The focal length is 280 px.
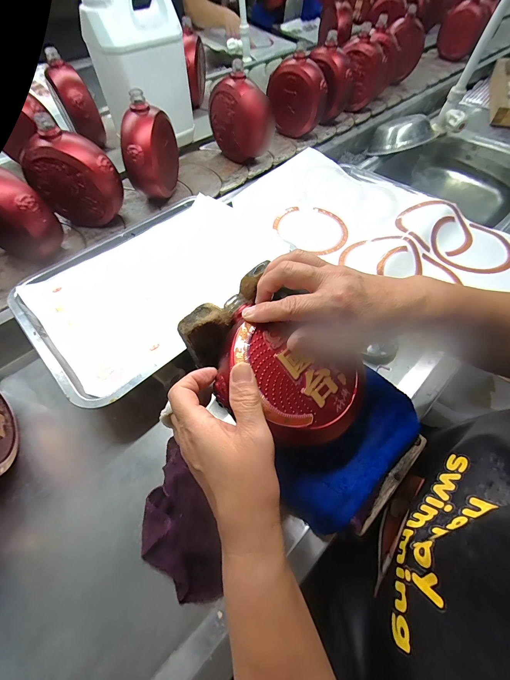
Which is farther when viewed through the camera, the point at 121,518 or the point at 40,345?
the point at 40,345

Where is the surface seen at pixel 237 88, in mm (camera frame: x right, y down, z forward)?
(-33, -478, 535)

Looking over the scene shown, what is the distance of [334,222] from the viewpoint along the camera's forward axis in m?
0.56

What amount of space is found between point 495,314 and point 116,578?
43.2 cm

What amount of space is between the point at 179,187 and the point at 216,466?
1.926 feet

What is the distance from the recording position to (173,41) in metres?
0.51

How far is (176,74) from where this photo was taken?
0.55 metres

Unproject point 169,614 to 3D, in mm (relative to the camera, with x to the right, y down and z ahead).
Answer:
(-77, 248, 253)

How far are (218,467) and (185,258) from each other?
0.37 m

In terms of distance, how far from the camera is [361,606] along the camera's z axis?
291mm

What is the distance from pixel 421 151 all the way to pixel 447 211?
0.982 feet

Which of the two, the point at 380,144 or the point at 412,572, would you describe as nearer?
the point at 412,572

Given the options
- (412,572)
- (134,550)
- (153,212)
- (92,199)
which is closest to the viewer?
(412,572)

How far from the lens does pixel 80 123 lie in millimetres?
586

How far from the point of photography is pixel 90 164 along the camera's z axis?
42.5 centimetres

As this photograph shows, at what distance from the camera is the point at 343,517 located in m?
0.24

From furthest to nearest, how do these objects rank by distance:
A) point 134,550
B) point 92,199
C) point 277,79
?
point 277,79
point 92,199
point 134,550

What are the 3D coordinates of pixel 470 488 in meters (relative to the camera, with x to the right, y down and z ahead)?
(0.172, 0.119, 0.225)

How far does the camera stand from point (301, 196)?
58.3 centimetres

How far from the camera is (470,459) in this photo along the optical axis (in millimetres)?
241

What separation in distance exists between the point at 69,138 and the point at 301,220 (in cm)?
40.9

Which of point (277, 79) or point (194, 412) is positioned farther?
point (277, 79)

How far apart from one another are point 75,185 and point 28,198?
8.3 cm
